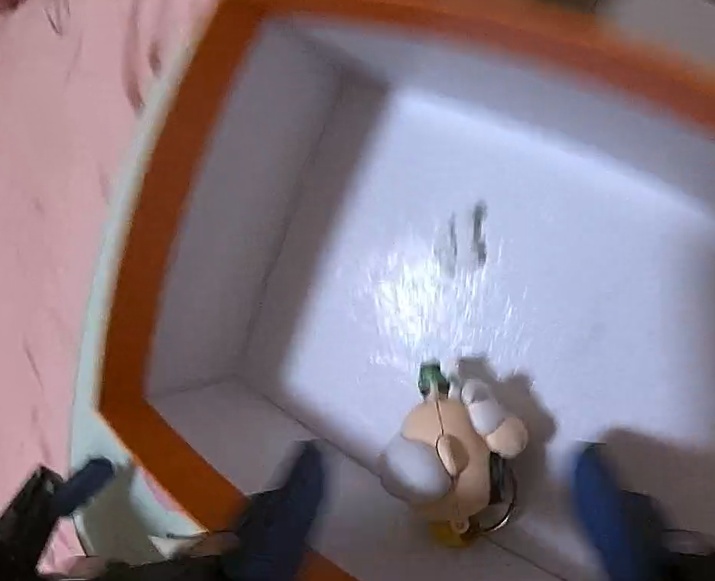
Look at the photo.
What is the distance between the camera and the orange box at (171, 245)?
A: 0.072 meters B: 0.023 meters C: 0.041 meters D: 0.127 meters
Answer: D
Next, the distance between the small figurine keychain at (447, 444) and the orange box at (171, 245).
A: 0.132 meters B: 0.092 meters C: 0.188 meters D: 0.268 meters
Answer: B
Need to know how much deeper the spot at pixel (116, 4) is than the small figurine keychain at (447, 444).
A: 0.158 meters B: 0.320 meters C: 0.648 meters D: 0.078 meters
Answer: B
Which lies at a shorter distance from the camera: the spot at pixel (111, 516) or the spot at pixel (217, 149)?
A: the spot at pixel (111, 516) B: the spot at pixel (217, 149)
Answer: B
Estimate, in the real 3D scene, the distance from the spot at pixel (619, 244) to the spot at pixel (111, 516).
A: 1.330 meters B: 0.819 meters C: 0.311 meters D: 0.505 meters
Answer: C
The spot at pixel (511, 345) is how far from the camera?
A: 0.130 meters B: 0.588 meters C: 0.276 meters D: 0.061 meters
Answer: A
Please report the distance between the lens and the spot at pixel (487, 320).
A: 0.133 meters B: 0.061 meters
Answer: A
